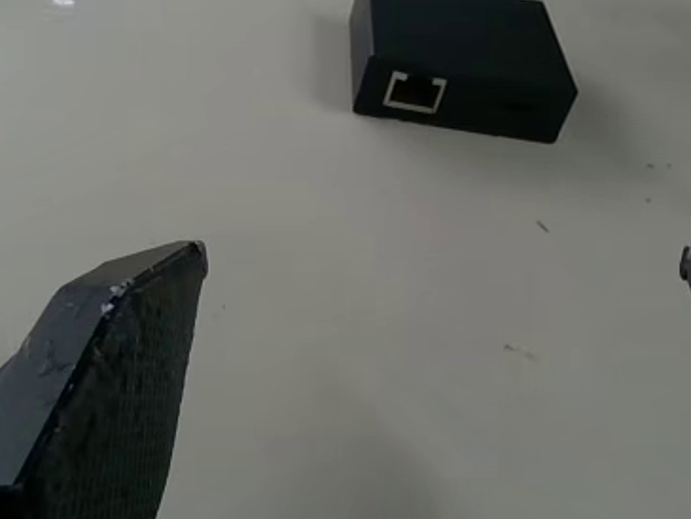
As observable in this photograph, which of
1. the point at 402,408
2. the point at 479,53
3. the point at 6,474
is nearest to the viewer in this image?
the point at 6,474

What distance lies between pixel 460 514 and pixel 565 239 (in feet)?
0.247

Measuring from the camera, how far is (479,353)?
0.485ft

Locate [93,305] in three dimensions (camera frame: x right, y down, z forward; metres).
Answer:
(-0.025, 0.004, 0.074)

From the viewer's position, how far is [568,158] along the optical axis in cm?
19.6

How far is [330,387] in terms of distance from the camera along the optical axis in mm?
134

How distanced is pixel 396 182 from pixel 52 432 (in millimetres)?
124

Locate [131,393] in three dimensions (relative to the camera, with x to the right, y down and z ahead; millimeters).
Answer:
(-21, 13, 77)

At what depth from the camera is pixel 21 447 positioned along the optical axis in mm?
61

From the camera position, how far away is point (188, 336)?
0.319 ft

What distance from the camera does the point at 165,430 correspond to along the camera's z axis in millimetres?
89

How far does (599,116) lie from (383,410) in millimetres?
122

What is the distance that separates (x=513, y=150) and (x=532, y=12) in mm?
49

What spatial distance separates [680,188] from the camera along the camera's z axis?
19.9 centimetres

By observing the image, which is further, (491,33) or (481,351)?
(491,33)

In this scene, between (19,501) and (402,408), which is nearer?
(19,501)

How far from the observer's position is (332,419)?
13.1cm

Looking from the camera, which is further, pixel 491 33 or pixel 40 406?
pixel 491 33

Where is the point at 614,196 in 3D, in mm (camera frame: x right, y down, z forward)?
(70, -16, 190)

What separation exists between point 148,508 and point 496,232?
111 millimetres

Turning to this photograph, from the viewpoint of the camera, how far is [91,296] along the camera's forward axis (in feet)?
0.249

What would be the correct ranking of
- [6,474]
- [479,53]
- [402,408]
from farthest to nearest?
[479,53]
[402,408]
[6,474]
